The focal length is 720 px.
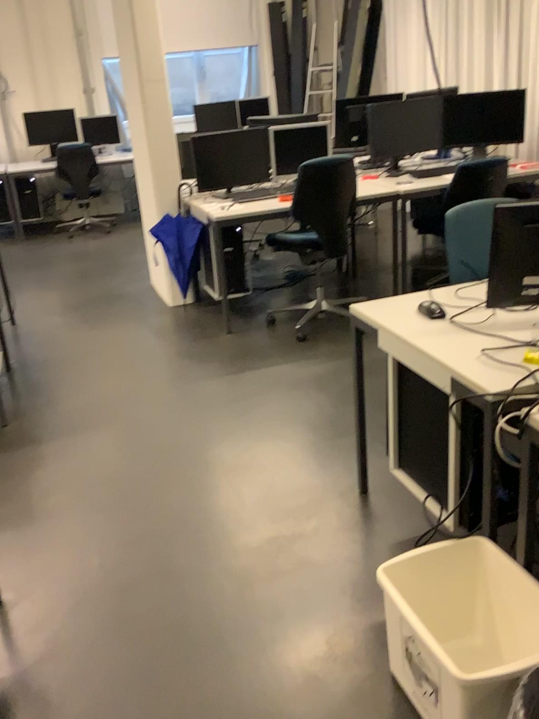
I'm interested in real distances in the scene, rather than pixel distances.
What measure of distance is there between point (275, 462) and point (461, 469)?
102 cm

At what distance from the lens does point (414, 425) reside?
7.44 feet

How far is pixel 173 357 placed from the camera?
4068 millimetres

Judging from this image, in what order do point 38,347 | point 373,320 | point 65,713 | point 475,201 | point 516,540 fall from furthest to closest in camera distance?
point 38,347
point 475,201
point 373,320
point 516,540
point 65,713

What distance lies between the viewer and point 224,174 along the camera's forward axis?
15.6 feet

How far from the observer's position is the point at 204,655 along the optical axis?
78.9 inches

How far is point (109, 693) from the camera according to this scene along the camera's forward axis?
6.26 ft

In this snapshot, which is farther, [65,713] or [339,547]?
[339,547]

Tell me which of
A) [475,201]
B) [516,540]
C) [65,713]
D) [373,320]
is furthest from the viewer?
[475,201]

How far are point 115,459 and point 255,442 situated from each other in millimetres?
591

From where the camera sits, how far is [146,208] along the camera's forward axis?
4.90 m

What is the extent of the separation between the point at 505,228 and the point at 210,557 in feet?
4.54

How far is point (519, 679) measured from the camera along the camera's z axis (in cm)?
157

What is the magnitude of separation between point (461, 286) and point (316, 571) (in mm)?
1086

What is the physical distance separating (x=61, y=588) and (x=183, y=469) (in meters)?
0.74

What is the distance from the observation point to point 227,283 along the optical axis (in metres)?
4.51

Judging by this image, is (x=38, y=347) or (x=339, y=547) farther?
(x=38, y=347)

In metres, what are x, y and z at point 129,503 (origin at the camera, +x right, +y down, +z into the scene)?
(-0.53, 0.54, 2.73)

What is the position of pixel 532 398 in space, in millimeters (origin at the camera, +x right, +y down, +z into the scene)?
(631, 93, 1727)

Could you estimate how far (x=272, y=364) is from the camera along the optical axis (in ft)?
12.7

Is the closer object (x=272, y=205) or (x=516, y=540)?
(x=516, y=540)

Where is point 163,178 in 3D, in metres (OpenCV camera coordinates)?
(-0.73, -1.24, 4.87)

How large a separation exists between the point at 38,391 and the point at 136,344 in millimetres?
726
